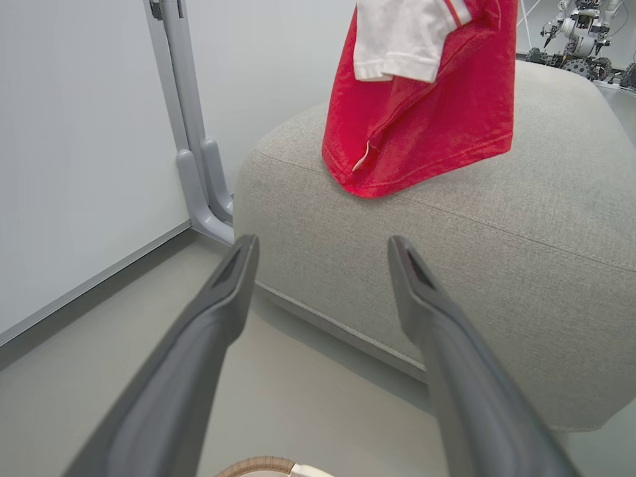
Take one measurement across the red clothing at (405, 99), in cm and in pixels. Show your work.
True size ≈ 19.4 cm
Opposite edges: (330, 99), (513, 99)
Size in the image = 513 − 330 = 183 px
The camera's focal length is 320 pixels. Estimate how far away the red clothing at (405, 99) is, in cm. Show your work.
Distance from the camera = focal length × true size ÷ size in the image = 320 × 19.4 ÷ 183 = 33.9 cm
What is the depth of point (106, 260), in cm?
59.0
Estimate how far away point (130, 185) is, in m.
0.584
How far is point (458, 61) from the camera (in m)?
0.278
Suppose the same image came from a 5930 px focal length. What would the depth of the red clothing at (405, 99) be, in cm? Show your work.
Distance from the camera = focal length × true size ÷ size in the image = 5930 × 19.4 ÷ 183 = 628.6 cm
